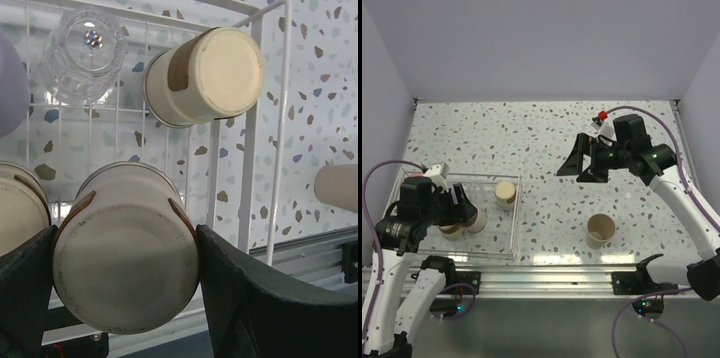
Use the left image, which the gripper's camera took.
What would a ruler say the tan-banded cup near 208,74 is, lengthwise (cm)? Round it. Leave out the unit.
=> 11
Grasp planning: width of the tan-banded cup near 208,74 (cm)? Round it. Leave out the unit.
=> 6
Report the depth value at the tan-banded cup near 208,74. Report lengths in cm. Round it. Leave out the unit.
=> 20
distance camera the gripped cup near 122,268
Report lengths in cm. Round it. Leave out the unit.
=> 12
